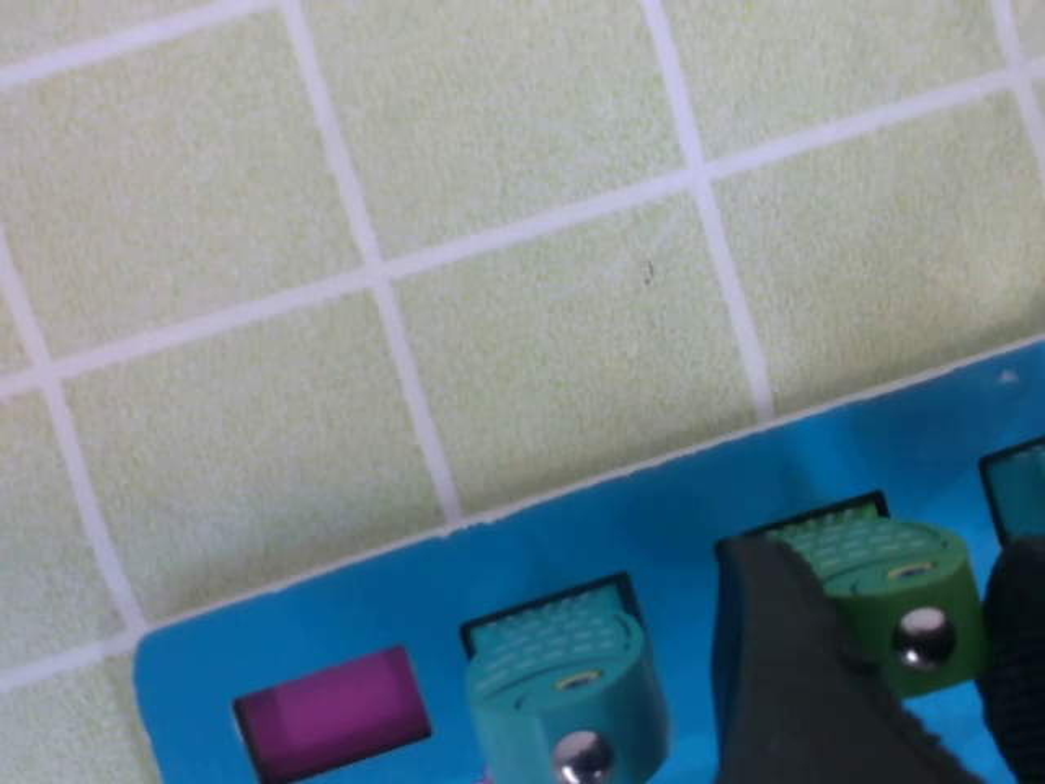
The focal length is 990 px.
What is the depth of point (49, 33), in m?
0.137
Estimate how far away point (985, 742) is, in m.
0.143
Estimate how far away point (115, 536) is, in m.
0.140
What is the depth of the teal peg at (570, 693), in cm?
11.2
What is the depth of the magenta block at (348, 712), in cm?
13.7
